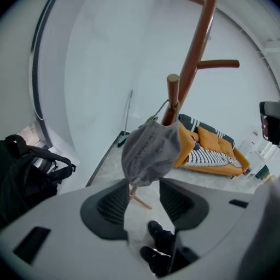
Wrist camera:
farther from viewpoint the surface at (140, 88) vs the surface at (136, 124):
The surface at (136, 124)
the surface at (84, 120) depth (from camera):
40.9 centimetres
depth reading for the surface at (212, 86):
83.2 centimetres
